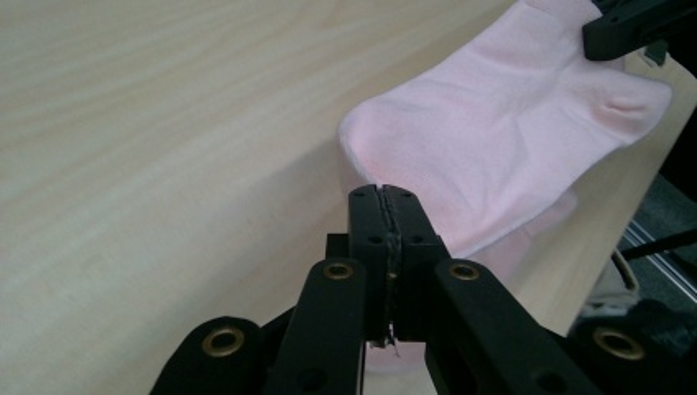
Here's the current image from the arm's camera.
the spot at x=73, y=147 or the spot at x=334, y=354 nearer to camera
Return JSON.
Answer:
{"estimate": "spot at x=334, y=354"}
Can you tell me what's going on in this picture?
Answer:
A black robotic gripper with closed jaws is held over pale pink fabric that looks like socks on a light wood-grain table, with another black gripper part touching the fabric at the upper right.
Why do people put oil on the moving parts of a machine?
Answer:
Oil reduces friction, so the parts move smoothly and wear out more slowly.
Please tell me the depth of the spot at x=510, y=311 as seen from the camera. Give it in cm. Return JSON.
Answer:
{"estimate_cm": 6.1}
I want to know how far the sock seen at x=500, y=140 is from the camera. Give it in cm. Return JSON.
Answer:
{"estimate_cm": 14.7}
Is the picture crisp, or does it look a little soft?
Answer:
A little soft and grainy
